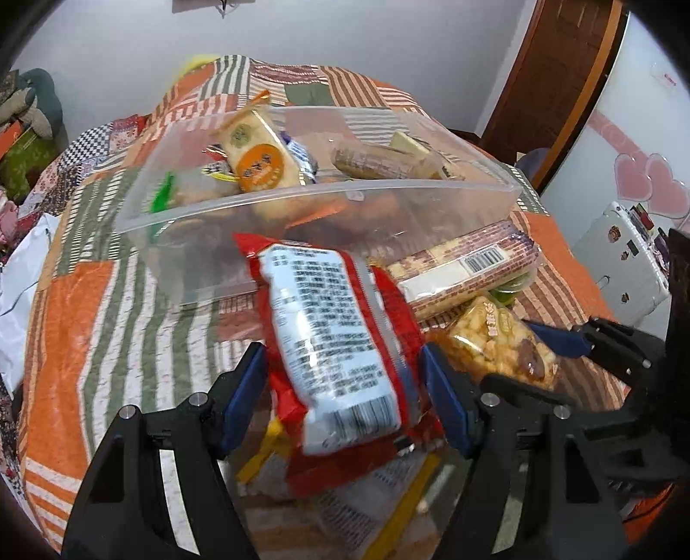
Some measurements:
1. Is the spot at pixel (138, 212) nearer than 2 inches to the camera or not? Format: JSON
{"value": false}
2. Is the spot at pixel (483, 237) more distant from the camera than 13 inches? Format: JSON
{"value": false}
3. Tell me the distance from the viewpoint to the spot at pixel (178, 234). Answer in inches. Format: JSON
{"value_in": 4.2}
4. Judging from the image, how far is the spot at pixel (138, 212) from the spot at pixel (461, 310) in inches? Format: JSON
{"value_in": 7.7}
